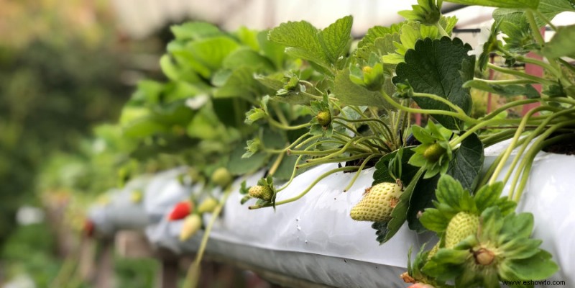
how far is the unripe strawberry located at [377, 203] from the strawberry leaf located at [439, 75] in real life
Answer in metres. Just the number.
0.082

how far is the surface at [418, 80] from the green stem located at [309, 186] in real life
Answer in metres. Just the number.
0.135

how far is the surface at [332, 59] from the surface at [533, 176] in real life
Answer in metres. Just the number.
0.169

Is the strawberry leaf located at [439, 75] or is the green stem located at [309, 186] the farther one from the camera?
green stem

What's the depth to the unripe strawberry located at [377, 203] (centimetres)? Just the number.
60.5

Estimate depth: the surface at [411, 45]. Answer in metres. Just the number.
0.617

